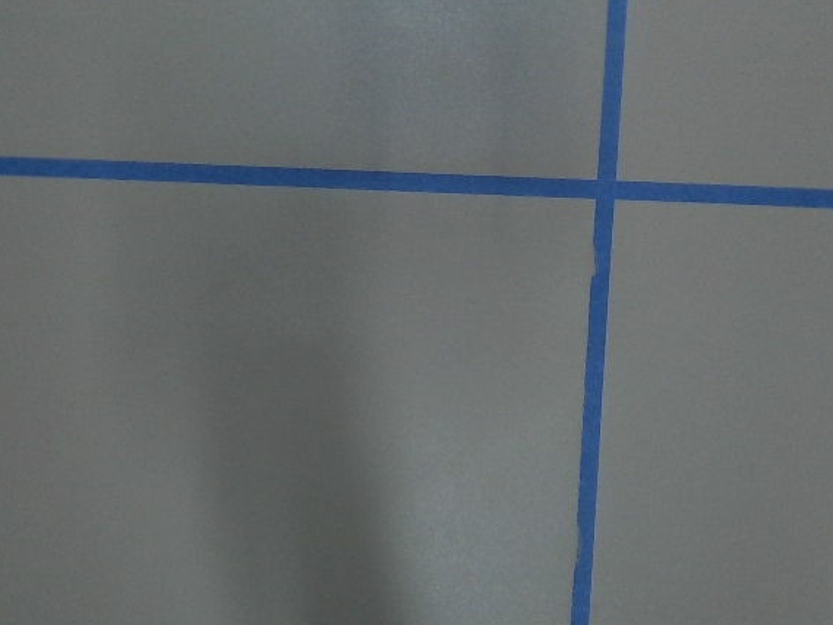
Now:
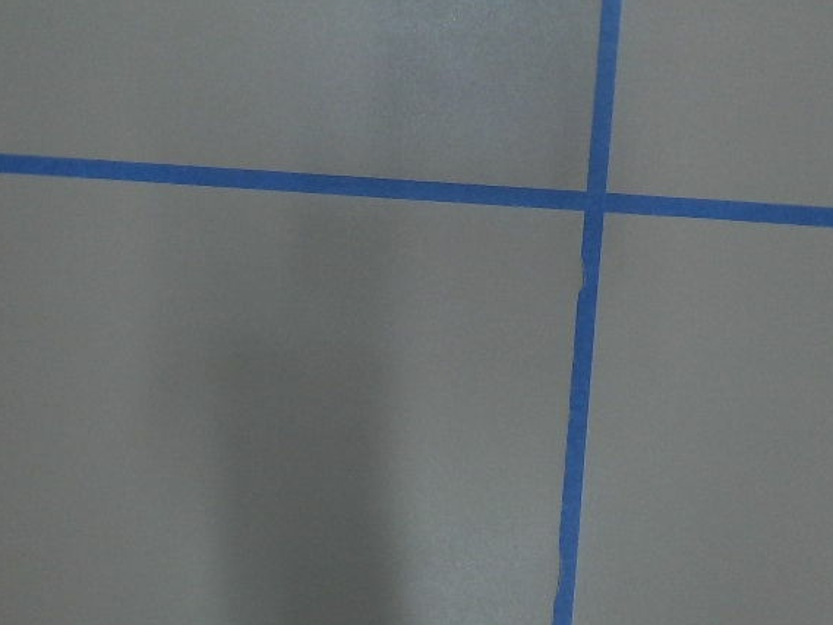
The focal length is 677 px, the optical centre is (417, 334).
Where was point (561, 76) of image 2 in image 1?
[570, 67]
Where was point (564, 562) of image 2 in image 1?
[582, 536]
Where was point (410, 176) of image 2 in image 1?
[425, 169]
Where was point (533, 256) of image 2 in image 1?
[547, 244]
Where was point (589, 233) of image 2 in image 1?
[600, 220]
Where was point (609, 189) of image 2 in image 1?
[620, 177]
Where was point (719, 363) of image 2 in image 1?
[727, 342]
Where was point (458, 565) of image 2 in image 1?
[482, 542]
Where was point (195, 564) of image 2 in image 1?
[230, 549]
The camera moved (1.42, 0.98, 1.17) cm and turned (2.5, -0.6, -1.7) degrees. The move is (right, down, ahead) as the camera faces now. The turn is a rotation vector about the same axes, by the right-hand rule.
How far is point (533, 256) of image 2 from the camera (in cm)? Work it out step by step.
Match in image 1: (547, 244)
Lens distortion: small
With the camera's turn undone = (547, 244) rotated by (-2.5, 0.6, 1.7) degrees = (556, 278)
Shift in x = 556 − 533 = 23 px
Pixels from centre = 556 − 417 = 139 px
Depth = (focal length × move right − pixels from centre × move ahead) / shift = (677 × 1.42 − 139 × 1.17) / 23 = (961.34 − 162.63) / 23 = 798.71 / 23 = 34.7 cm
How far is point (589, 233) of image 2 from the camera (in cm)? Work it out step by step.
Match in image 1: (600, 220)
Lens distortion: small
With the camera's turn undone = (600, 220) rotated by (-2.5, 0.6, 1.7) degrees = (609, 255)
Shift in y = 255 − 233 = 22 px
Pixels from centre = 255 − 334 = -79 px
Depth = (focal length × move down − pixels from centre × move ahead) / shift = (677 × 0.98 − (-79) × 1.17) / 22 = (663.46 − (-92.43)) / 22 = 755.89 / 22 = 34.4 cm
